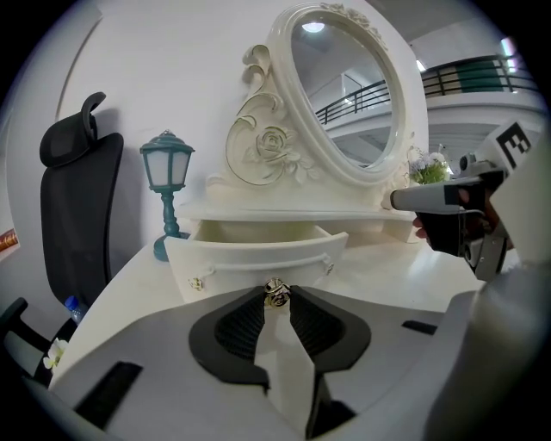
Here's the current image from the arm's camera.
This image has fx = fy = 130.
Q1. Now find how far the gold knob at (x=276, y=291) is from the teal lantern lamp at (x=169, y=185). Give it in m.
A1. Roughly 0.185 metres

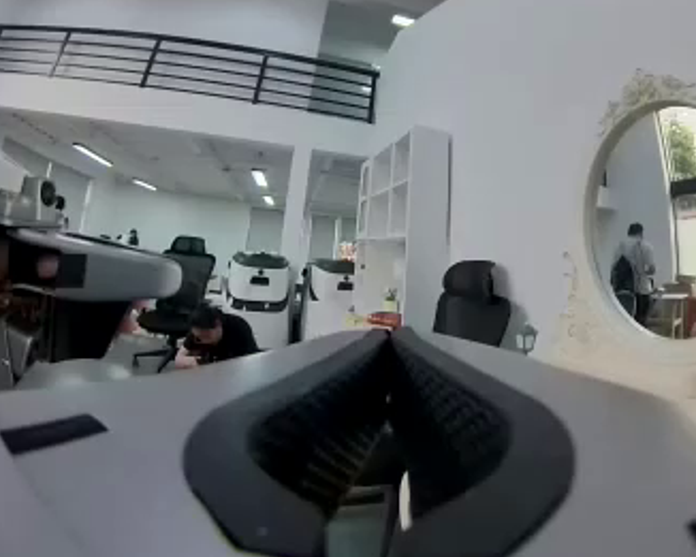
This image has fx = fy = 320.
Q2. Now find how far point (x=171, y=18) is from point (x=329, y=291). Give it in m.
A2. Roughly 4.334 metres

